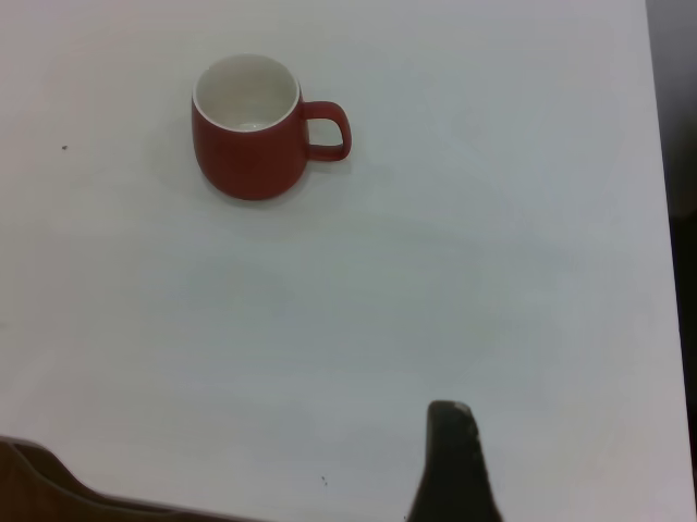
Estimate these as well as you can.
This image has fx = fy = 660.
<question>In terms of distance from the camera, does the spot at (347, 272) exceed the spot at (305, 75)? Reply YES or NO.</question>
<answer>NO</answer>
<question>How much is the distance from the spot at (335, 49) to the spot at (548, 362)? Give it in centimeters. Just the number.</question>
<answer>35.8</answer>
<question>quick q: the spot at (17, 64) under 45 cm from the cam? Reply YES or NO.</question>
<answer>NO</answer>
<question>What's farther from the viewpoint: the spot at (548, 362) or the spot at (317, 132)?</question>
<answer>spot at (317, 132)</answer>
